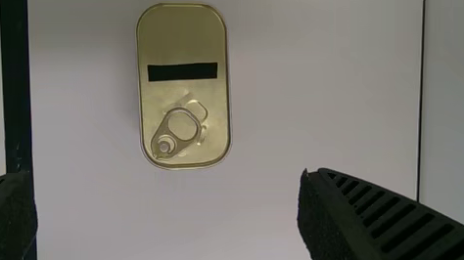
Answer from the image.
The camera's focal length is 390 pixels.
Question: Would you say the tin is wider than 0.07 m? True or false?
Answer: false

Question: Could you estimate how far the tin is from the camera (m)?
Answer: The camera is 0.237 m from the tin.

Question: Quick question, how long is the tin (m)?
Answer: About 0.100 m.

